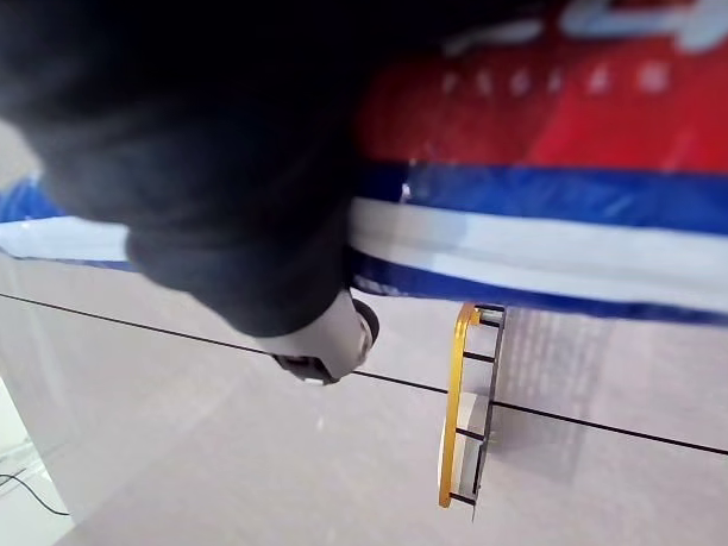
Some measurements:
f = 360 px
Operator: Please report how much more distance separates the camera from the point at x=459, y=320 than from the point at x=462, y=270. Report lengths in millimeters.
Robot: 272 millimeters
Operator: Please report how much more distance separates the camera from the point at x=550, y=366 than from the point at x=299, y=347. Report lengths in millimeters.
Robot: 336 millimeters
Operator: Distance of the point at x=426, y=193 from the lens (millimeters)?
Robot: 67 millimeters
